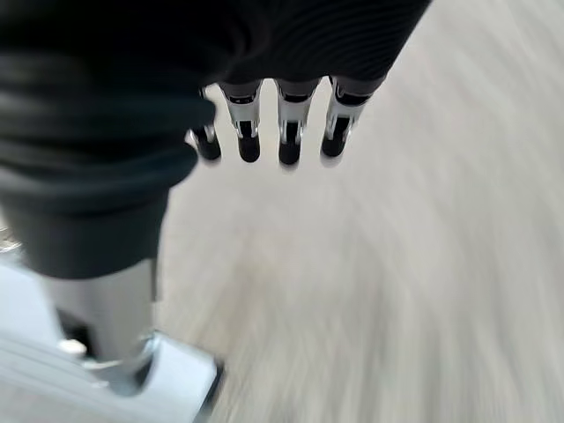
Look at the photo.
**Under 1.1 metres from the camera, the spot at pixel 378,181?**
Yes

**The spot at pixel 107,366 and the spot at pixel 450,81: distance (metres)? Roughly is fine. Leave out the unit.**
0.75

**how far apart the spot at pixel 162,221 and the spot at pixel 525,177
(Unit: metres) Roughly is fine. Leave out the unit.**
0.70

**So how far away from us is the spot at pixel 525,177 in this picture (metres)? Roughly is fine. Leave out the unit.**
0.53

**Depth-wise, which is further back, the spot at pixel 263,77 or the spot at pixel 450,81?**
spot at pixel 450,81

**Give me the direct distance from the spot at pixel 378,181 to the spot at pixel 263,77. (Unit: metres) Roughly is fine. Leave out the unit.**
0.49

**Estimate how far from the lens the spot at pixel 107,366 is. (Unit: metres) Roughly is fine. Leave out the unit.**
0.11

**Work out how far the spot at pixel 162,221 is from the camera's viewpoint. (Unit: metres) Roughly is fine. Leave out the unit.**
0.07

